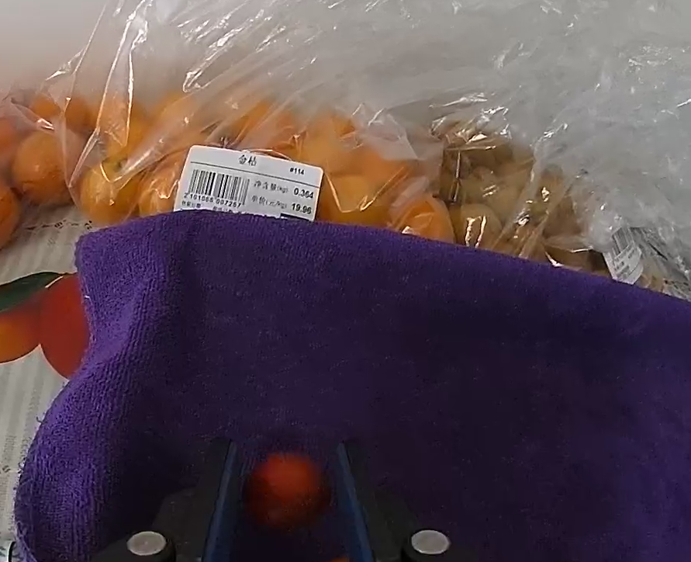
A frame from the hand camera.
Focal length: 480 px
The red fruit near (285, 488) has a depth from the camera of twelve centimetres.
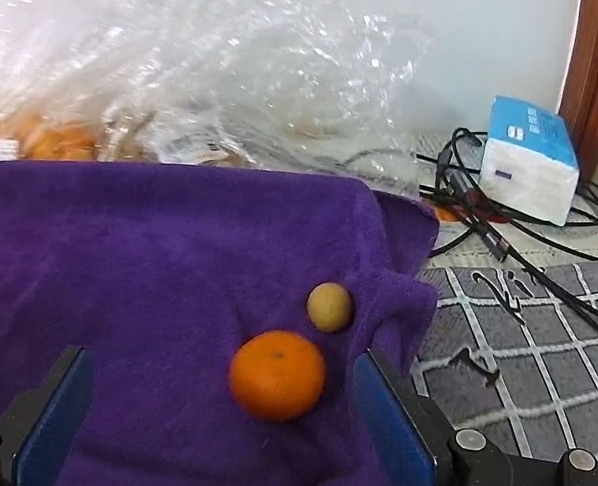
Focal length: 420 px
The small yellow fruit near (329, 305) has a depth from the camera of twenty-one centimetres.
